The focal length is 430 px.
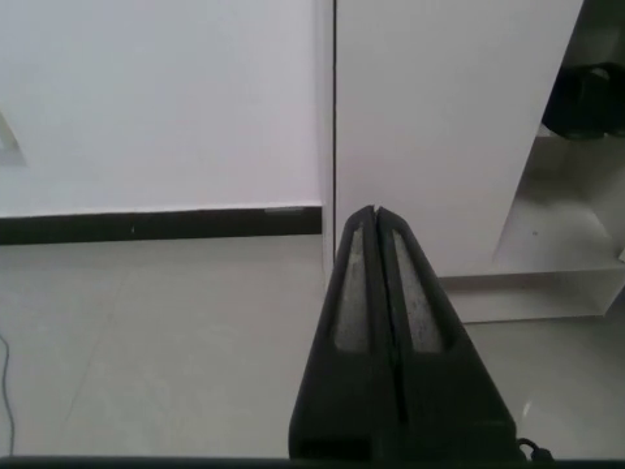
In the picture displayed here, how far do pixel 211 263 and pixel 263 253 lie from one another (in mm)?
113

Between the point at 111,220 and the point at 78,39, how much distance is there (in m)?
0.37

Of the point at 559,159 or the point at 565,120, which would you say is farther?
the point at 559,159

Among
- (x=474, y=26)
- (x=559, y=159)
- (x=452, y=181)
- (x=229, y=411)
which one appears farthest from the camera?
(x=559, y=159)

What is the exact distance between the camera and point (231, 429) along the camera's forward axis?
0.68 m

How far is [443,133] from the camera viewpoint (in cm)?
50.9

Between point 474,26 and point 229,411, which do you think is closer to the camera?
point 474,26

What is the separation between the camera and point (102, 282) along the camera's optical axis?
913 mm

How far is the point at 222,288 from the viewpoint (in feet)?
2.90

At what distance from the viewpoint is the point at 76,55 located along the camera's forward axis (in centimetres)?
73.3

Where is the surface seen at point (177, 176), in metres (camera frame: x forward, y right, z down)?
(0.892, -0.273, -0.118)

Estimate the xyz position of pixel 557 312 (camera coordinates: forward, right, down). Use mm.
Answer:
(791, 477, 150)

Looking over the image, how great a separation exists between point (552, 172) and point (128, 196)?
899 millimetres

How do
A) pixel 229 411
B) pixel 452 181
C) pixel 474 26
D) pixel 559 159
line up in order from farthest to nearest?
pixel 559 159 → pixel 229 411 → pixel 452 181 → pixel 474 26

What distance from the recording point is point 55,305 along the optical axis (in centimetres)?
88.0

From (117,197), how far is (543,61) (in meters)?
0.82

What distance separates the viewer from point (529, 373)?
0.73m

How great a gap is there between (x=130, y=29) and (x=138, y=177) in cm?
29.1

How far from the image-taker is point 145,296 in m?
0.88

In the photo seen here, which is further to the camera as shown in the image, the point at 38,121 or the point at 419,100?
the point at 38,121

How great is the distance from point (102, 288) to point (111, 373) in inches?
8.15

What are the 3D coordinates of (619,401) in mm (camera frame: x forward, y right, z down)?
(688, 527, 288)

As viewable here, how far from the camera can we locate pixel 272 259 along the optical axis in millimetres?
934
